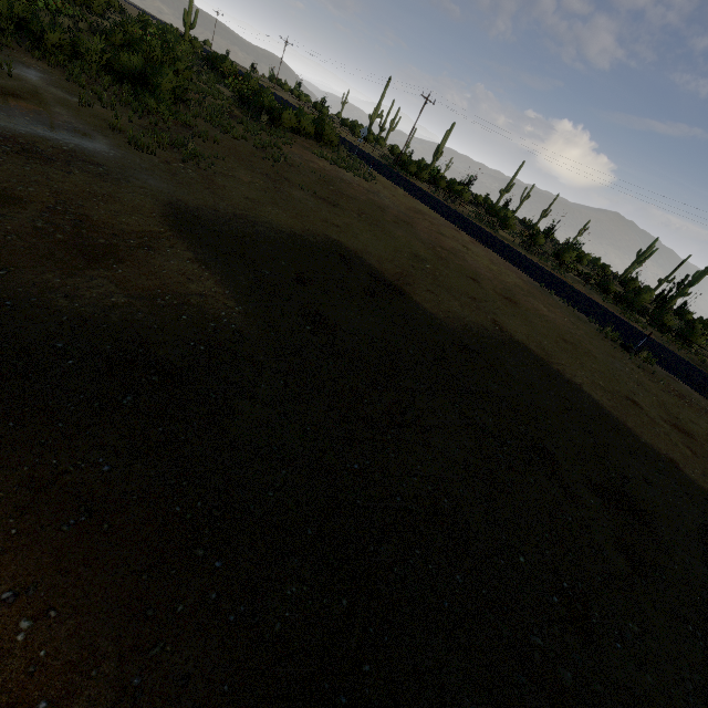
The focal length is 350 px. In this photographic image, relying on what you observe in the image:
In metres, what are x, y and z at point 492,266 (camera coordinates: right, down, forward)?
(7.49, -4.75, 19.11)

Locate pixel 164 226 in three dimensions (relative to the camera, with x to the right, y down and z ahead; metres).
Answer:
(-3.85, -2.59, 7.18)

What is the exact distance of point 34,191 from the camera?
6.25 m

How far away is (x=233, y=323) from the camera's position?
18.2 feet

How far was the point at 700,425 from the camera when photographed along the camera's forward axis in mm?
12133

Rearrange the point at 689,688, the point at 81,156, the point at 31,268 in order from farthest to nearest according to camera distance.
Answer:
1. the point at 81,156
2. the point at 31,268
3. the point at 689,688

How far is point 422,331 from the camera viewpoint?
8.61m

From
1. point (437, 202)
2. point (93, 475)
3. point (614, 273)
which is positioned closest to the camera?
point (93, 475)

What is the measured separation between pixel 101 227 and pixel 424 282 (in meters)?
8.79

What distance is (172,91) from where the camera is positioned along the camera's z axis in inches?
640

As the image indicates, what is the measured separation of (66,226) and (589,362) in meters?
14.9

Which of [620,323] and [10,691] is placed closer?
[10,691]

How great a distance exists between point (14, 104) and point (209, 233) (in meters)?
7.01

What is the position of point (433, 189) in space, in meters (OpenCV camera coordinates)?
(9.45, -19.64, 42.31)

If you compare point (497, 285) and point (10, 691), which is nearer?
point (10, 691)

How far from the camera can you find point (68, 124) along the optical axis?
9719 mm

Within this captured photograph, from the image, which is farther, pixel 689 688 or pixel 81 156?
pixel 81 156

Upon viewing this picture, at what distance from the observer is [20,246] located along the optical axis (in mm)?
5016

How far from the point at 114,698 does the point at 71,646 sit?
0.41 meters

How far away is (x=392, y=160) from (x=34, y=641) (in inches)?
2088

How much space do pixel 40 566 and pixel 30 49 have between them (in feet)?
69.1

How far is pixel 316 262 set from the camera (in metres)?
9.29

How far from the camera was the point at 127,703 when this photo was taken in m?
2.11
